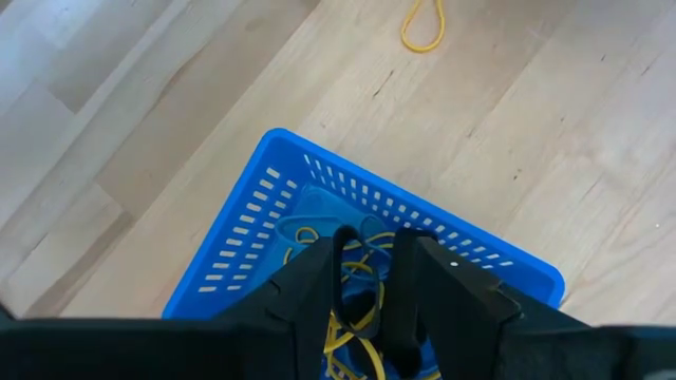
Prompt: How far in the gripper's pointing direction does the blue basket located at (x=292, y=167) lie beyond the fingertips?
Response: Roughly 3.6 inches ahead of the tips.

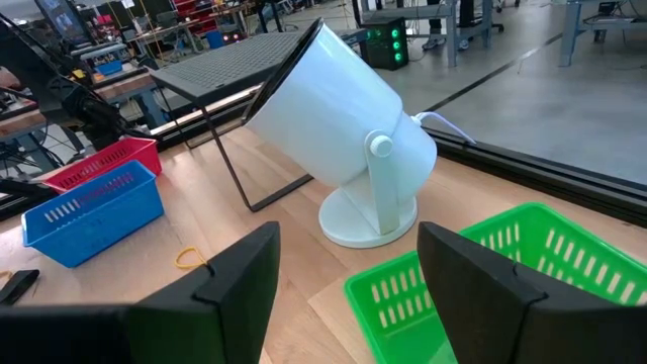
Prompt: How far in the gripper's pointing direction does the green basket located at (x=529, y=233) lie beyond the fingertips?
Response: Roughly 4.4 inches ahead of the tips.

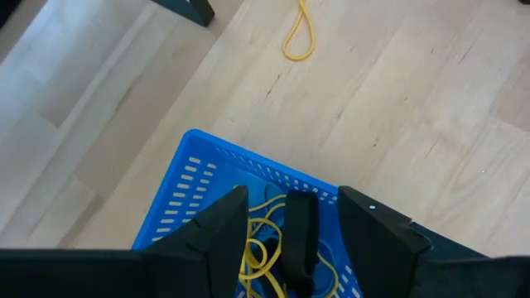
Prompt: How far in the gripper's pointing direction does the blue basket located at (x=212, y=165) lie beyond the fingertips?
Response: Roughly 4.3 inches ahead of the tips.

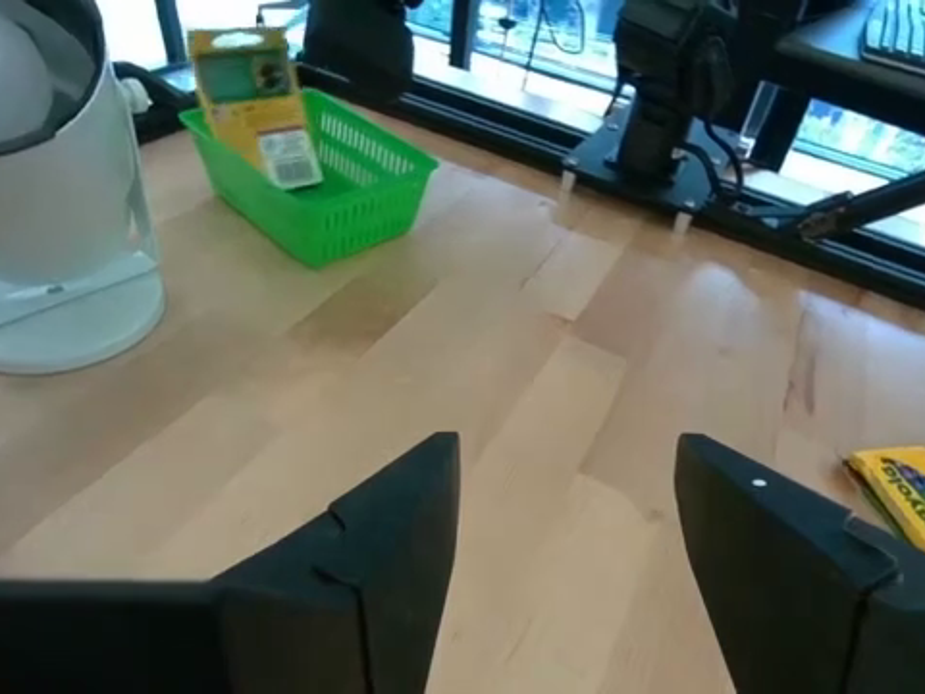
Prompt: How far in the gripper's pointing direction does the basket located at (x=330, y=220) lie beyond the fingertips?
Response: Roughly 11.8 inches ahead of the tips.

